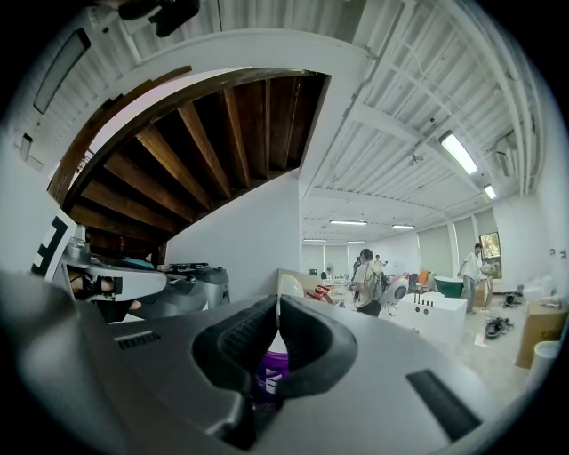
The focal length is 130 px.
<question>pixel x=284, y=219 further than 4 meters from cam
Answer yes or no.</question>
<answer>no</answer>
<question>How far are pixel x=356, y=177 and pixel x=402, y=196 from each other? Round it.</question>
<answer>~1.6 meters</answer>
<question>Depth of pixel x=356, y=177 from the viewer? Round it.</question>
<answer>~2.1 meters</answer>
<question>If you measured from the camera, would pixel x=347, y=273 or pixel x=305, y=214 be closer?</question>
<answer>pixel x=305, y=214</answer>
